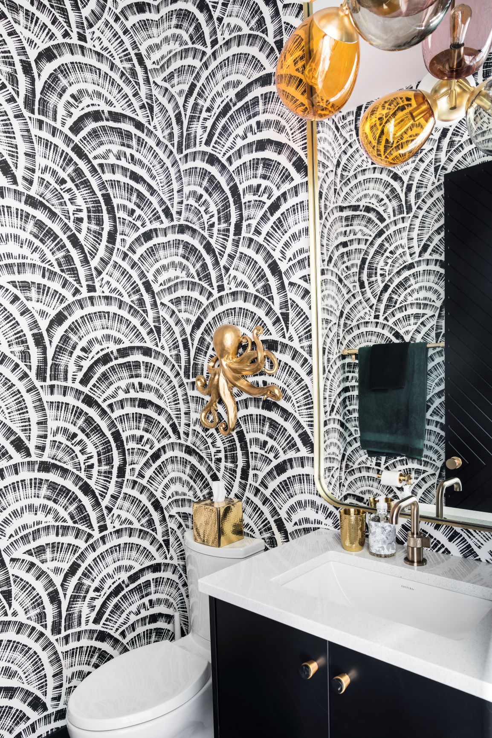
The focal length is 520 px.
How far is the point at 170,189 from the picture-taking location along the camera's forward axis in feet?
6.68

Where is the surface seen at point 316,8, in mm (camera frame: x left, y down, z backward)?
(-214, -1095, -1565)

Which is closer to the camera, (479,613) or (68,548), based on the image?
(479,613)

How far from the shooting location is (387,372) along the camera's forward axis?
147 centimetres

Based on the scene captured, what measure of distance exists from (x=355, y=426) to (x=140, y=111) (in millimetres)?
1417

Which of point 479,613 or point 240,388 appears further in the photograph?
point 240,388

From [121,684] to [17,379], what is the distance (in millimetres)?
972

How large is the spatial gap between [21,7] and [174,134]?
2.06 ft

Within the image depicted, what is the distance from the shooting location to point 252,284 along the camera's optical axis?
1.83m

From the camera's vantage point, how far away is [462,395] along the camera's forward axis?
4.33 ft

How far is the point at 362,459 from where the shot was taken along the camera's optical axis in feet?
5.05

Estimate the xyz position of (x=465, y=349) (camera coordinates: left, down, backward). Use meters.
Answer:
(-0.56, -0.05, -1.31)

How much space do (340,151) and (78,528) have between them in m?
1.49

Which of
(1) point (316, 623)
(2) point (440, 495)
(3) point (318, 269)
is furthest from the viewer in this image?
(3) point (318, 269)

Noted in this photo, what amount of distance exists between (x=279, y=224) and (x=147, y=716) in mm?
1502

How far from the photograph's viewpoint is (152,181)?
78.2 inches

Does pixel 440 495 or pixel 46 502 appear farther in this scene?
pixel 46 502

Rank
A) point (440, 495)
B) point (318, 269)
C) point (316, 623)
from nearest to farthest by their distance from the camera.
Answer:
point (316, 623)
point (440, 495)
point (318, 269)

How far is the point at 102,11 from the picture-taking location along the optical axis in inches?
72.2

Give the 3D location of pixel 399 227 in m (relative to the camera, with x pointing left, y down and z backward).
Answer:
(-0.42, -0.39, -1.43)

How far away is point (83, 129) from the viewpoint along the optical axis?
1.79m

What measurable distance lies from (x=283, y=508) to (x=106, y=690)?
2.46 feet

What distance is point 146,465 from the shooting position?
1.95 m
